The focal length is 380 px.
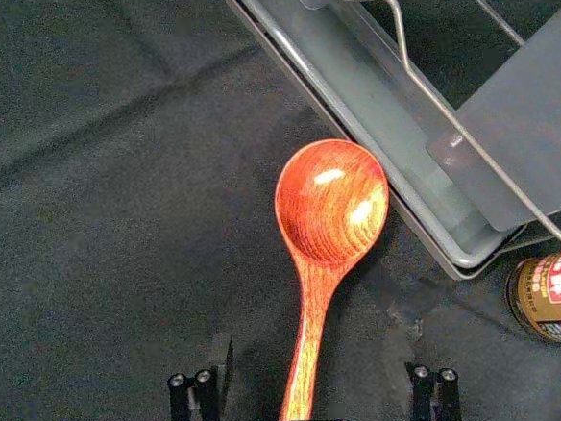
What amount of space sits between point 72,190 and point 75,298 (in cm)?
5.8

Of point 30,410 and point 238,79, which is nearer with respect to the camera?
point 30,410

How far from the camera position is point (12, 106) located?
0.214 m

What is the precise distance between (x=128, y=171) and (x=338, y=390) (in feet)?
0.532

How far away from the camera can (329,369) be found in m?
0.194

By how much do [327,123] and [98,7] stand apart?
16.6cm

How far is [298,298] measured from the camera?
203 mm

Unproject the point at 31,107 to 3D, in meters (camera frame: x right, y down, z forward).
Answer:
(-0.143, -0.059, 0.215)

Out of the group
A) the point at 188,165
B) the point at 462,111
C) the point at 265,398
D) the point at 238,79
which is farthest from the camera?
the point at 238,79

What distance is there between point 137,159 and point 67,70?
73 millimetres

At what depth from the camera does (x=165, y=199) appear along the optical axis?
0.209 meters

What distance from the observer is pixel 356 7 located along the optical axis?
24.8 cm

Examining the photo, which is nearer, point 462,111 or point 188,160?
point 462,111

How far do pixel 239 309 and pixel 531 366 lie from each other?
165mm

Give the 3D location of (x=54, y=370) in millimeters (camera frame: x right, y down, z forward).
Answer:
(-107, 75, 179)

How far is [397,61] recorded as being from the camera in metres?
0.241

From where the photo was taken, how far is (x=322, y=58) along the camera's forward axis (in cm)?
24.2

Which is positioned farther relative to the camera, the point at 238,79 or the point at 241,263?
the point at 238,79

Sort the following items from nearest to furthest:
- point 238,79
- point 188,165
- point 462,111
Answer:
point 462,111
point 188,165
point 238,79

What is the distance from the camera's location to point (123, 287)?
0.193 m

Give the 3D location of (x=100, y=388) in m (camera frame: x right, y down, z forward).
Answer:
(-0.085, 0.084, 0.179)

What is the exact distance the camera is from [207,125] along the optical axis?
227 millimetres

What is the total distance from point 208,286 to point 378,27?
0.199m
